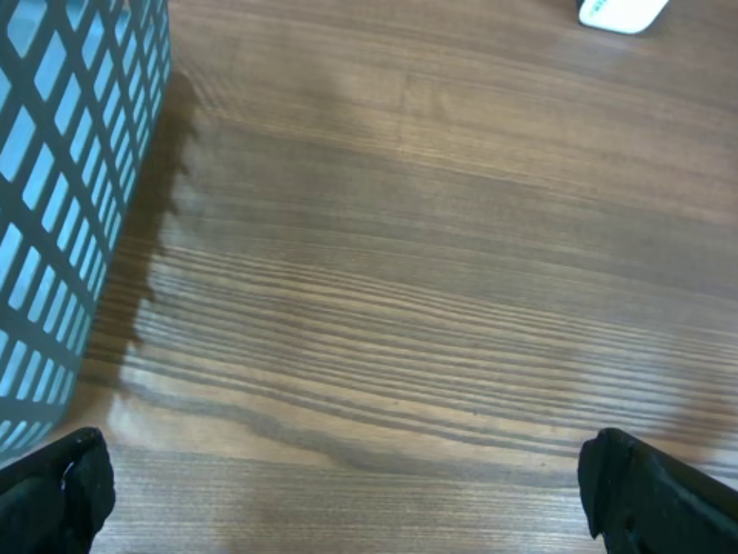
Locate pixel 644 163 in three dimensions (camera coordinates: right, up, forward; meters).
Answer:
(0.284, 0.116, 0.519)

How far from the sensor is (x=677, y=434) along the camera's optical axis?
419 mm

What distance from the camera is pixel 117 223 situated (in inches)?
13.69

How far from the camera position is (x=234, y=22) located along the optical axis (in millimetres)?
476

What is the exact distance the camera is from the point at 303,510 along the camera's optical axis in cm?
34.2

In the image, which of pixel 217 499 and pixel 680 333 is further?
pixel 680 333

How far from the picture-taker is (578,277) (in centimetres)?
45.2

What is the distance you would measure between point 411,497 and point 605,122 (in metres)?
0.423

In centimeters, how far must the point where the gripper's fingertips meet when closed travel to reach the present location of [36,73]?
18.9

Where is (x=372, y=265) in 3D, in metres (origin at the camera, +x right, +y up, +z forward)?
(0.003, 0.010, 0.415)

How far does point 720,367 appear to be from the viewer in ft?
1.479

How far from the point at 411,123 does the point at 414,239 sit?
0.121 m

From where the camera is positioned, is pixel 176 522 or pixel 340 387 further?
pixel 340 387

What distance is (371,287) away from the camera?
0.409 metres

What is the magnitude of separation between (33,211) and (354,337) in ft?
0.778

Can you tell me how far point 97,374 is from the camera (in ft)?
1.129

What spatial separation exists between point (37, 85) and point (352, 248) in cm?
26.1

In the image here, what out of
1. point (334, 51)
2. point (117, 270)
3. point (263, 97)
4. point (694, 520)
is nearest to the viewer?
point (694, 520)

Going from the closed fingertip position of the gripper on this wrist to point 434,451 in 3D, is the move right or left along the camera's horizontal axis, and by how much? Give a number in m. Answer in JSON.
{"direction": "right", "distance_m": 0.052}

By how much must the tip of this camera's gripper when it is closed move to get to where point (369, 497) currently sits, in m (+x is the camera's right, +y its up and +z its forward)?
(0.004, -0.123, 0.258)

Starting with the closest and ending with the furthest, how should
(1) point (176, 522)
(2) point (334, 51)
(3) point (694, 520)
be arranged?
1. (3) point (694, 520)
2. (1) point (176, 522)
3. (2) point (334, 51)

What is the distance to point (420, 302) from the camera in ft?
1.353

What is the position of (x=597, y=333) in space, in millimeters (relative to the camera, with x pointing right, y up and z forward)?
(198, -49, 436)

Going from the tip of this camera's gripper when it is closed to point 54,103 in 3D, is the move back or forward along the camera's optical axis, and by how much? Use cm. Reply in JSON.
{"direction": "forward", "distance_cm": 11.2}

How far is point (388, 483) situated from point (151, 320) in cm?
21.0

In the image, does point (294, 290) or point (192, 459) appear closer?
point (192, 459)

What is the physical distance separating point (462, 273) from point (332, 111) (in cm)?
19.0
